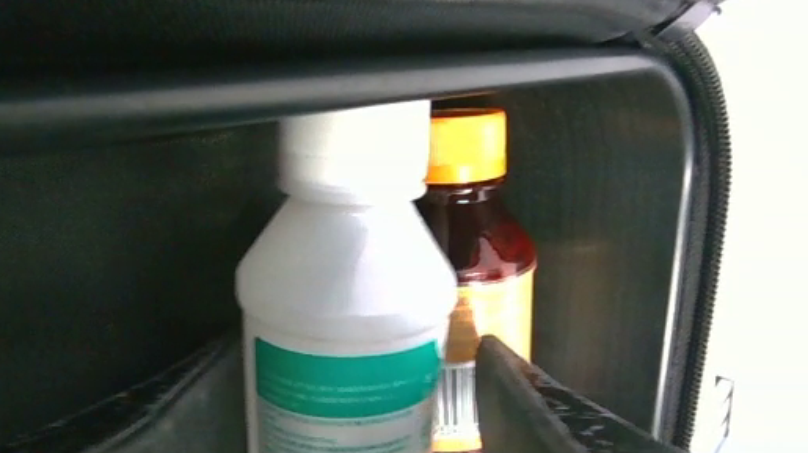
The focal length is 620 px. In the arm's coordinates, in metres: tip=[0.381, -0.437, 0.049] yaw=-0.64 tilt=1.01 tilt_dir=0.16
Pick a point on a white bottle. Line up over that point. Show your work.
White bottle: at (347, 286)
Where the gripper would land: (360, 343)
Error right in the image ≈ -0.026 m
Error up in the image ≈ 0.023 m
Image right, in the arm's axes = (cos(yaw), sin(yaw)) = (cos(-0.64), sin(-0.64)) = (0.802, -0.597)
Image up, in the arm's axes = (-sin(yaw), cos(yaw)) = (0.597, 0.802)
Move = error right × image right + error up × image up = -0.026 × (0.802, -0.597) + 0.023 × (0.597, 0.802) = (-0.007, 0.034) m
Goal = tip + move = (0.381, -0.437) + (-0.007, 0.034) = (0.374, -0.403) m
Length of the move = √((-0.007)² + 0.034²) = 0.035 m
Lined up already (within 0.02 m)? 0.035 ≥ 0.02, so no
